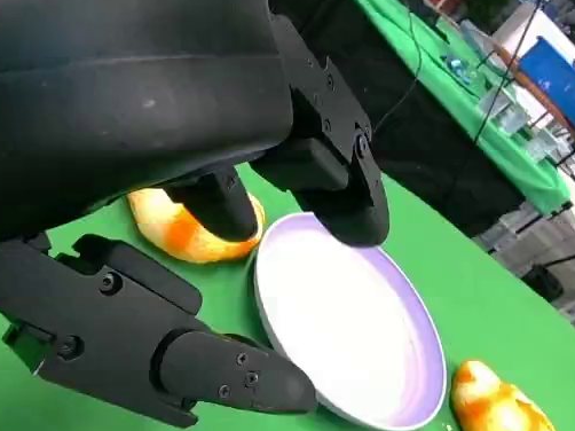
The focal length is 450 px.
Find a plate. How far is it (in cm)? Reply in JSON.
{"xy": [343, 311], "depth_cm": 38.0}
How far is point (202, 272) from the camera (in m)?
0.315
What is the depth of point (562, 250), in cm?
272.3
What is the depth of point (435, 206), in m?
1.026
